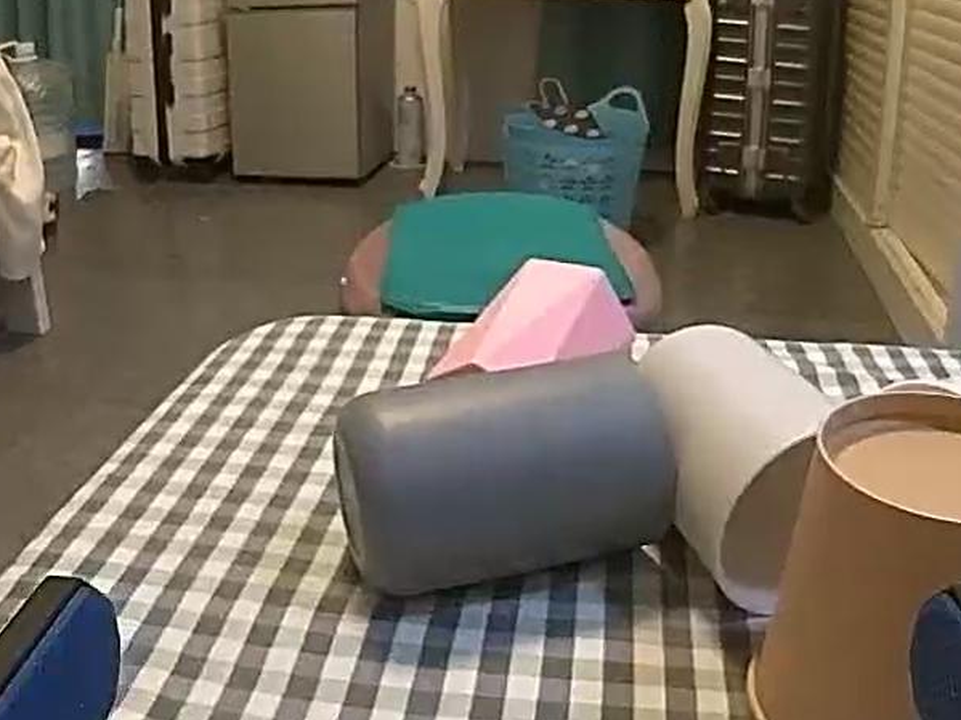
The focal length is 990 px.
The white cup at 733,457 is the destination. Which way should the grey cup at 501,473 be pushed: left or right?
A. left
B. right
B.
If the white cup at 733,457 were picked up and set down at the pink box at 541,321, which way would it have moved across the image: left or right?
A. left
B. right
A.
Can you tell me if the grey cup at 501,473 is too wide for a gripper that opens to 1.4 in?
A. Yes
B. No
A.
On the screen, to get to the white cup at 733,457, which vertical direction does the pink box at 541,321 need to take?
A. down
B. up
A.
On the screen, which way vertically is the grey cup at 501,473 from the pink box at 541,321? Up or down?
A. down
B. up
A.
